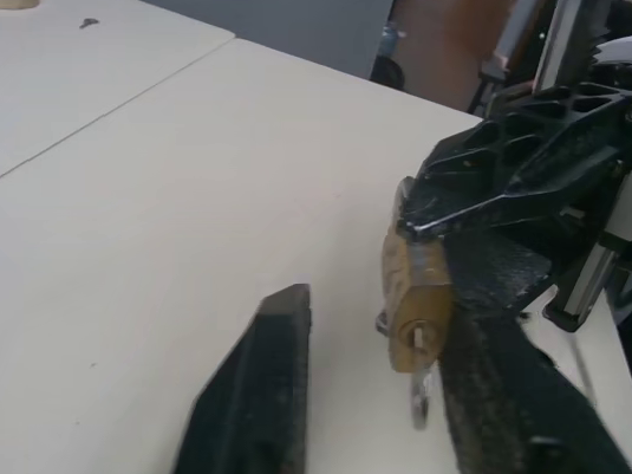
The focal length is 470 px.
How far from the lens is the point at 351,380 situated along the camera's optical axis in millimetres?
217

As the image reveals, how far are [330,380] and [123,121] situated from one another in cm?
25.4

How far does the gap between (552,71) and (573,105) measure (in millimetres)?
15

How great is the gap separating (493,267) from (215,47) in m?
0.470

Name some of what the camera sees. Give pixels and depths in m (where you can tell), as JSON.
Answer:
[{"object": "padlock", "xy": [414, 294], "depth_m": 0.074}, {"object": "key", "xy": [421, 397]}]

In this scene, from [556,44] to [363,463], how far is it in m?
0.165

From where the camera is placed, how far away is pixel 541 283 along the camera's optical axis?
0.360 ft

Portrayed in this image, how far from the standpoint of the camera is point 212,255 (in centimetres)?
26.4

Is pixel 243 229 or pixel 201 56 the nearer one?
pixel 243 229

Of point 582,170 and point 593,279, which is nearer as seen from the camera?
point 582,170

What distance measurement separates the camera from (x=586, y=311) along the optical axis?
0.138m

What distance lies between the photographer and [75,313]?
0.709 feet

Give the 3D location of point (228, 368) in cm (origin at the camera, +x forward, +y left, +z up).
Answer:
(7.6, 1.4, -2.2)

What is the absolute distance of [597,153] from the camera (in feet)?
0.349

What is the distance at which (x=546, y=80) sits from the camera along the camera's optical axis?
0.122 metres

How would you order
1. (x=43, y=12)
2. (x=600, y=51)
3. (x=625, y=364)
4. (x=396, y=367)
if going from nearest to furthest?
1. (x=396, y=367)
2. (x=600, y=51)
3. (x=625, y=364)
4. (x=43, y=12)

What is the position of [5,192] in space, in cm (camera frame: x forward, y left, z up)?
(26.9, 17.7, 2.6)

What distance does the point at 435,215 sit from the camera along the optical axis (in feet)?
0.270
